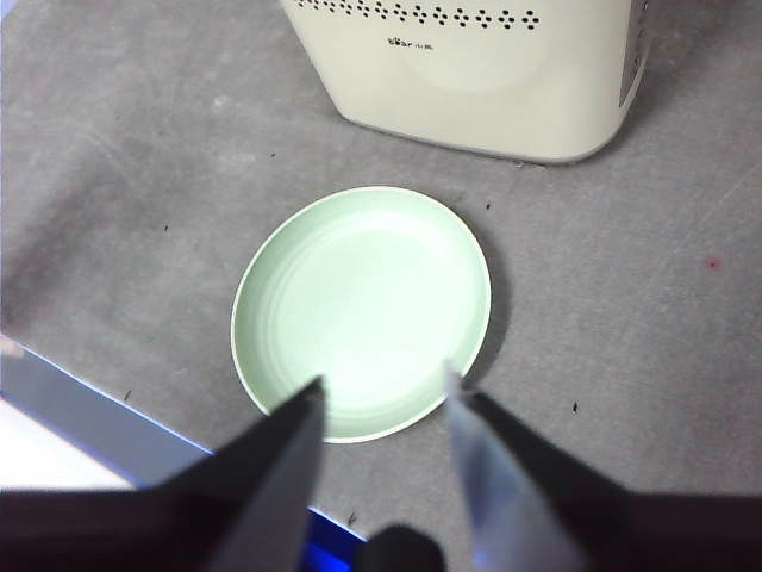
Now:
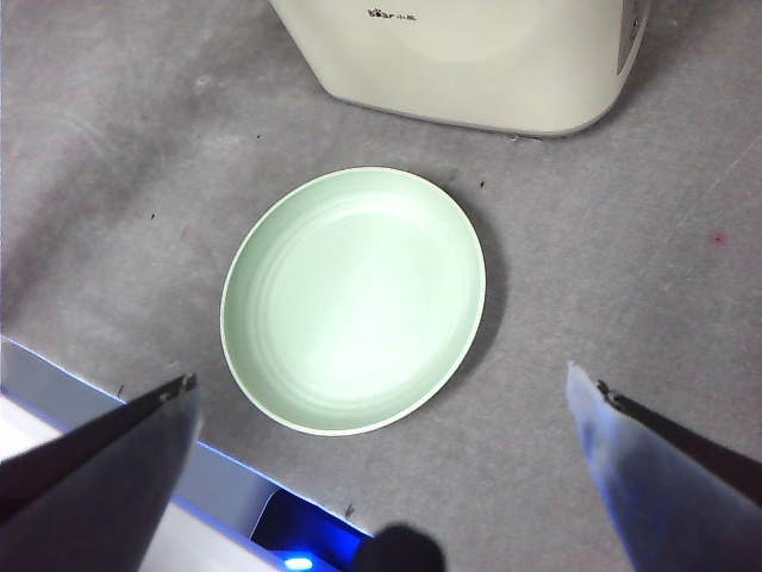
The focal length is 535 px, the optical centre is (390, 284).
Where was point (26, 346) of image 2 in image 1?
[35, 350]
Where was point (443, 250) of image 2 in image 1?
[450, 268]
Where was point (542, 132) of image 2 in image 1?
[546, 159]
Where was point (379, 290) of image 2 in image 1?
[386, 304]
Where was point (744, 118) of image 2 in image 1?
[738, 152]
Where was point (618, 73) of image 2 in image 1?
[619, 107]
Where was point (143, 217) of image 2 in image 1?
[156, 228]
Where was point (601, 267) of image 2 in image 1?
[602, 288]
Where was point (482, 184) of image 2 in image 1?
[488, 206]
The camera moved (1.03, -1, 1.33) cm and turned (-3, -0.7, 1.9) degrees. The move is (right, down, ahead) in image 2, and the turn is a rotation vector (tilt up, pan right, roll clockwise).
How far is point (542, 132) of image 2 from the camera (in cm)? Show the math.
Same point in image 1: (546, 159)
Lens distortion: small
Corrected for the turn = (546, 159) rotated by (3, 0.7, -1.9) degrees = (551, 123)
Shift in x = 551 - 542 = 9 px, too small to triangulate
Estimated depth ≈ 37.9 cm
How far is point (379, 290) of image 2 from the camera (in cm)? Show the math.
Same point in image 1: (386, 304)
Lens distortion: small
Corrected for the turn = (386, 304) rotated by (3, 0.7, -1.9) degrees = (393, 276)
Shift in x = 393 - 379 = 14 px
Pixels from centre = 393 - 390 = 3 px
Depth = (focal length * move right - pixels from centre * move ahead) / shift = (535 * 1.03 - 3 * 1.33) / 14 = (551.05 - 3.99) / 14 = 547.06 / 14 = 39.1 cm
